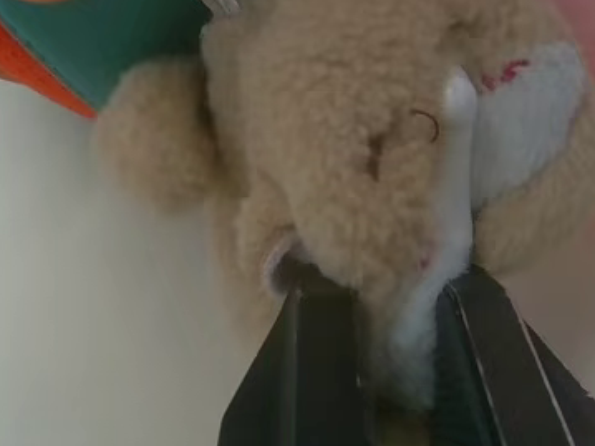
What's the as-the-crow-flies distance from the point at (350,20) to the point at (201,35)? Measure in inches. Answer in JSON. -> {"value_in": 1.0}
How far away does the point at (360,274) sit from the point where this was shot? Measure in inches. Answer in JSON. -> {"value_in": 3.0}
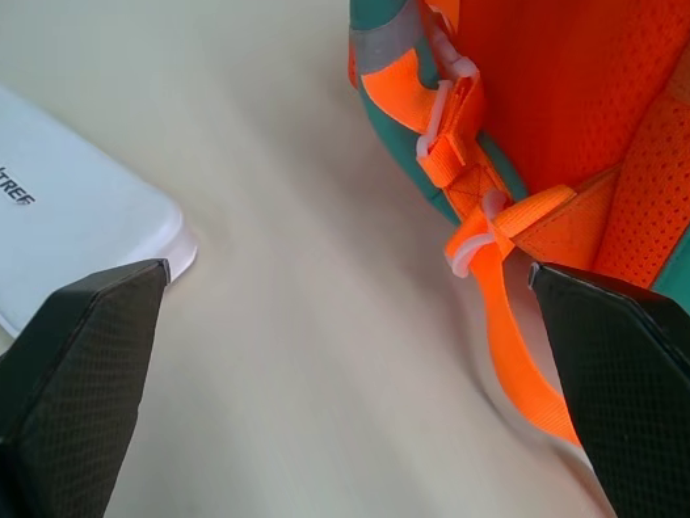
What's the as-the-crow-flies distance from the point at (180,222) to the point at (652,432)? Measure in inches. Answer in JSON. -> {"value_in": 6.7}
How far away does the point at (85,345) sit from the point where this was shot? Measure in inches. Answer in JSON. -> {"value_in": 2.6}
